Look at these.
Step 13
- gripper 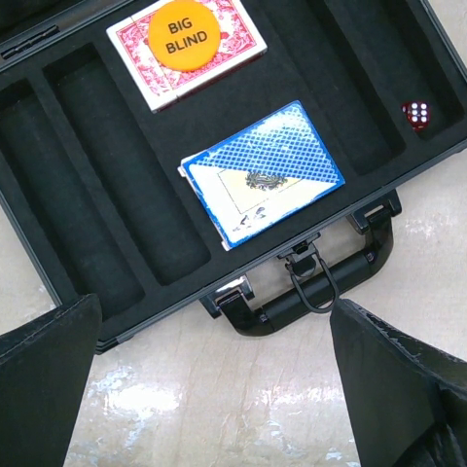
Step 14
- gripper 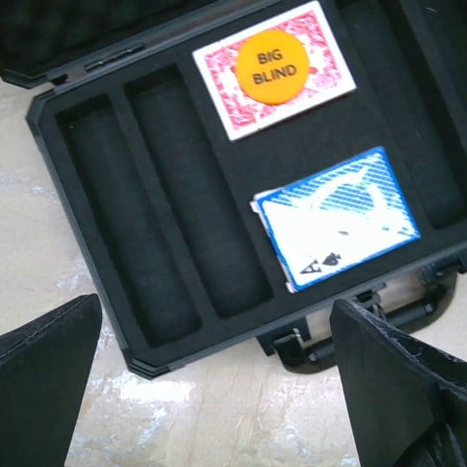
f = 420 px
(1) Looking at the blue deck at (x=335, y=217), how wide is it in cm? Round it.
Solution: Just about 9 cm.
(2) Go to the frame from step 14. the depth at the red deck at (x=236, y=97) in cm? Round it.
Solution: It's about 28 cm away.
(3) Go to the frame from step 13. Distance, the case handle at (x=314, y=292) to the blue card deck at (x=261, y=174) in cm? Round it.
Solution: Roughly 10 cm.
